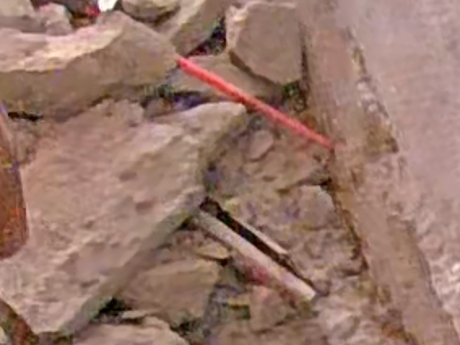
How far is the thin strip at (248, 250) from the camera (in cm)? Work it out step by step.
Endpoints: (194, 215), (312, 301)
Real size ~ 11.5 cm
Size in the image = sqrt((312 - 194)**2 + (301 - 215)**2) = 146 px
Focal length ~ 940 px
Distance from the camera = focal length * real size / size in the image = 940 * 11.5 / 146 = 74.0 cm
